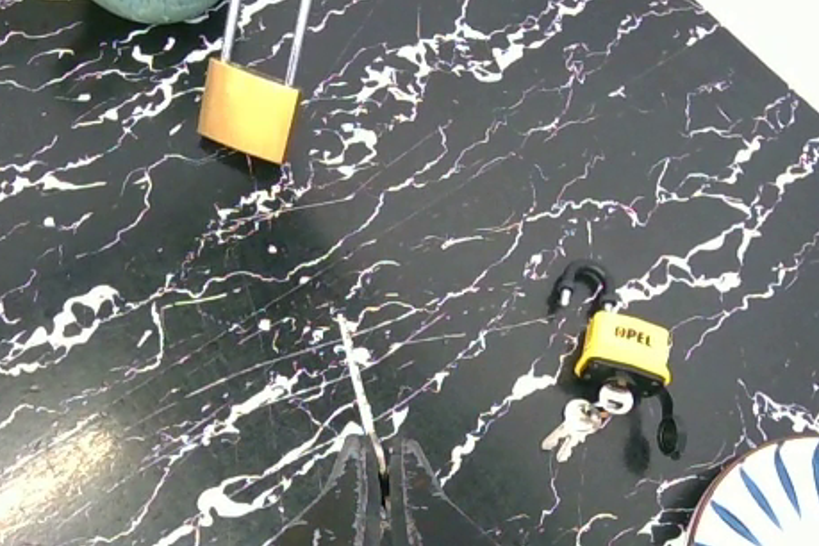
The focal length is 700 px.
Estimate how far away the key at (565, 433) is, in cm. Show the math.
True size ~ 3.8 cm
Opposite edges: (549, 450), (594, 406)
Apparent size = sqrt((594 - 549)**2 + (450 - 406)**2) = 63 px
Depth = focal length * true size / apparent size = 700 * 3.8 / 63 = 42.2 cm
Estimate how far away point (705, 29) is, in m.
0.547
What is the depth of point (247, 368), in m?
0.382
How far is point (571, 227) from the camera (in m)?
0.453
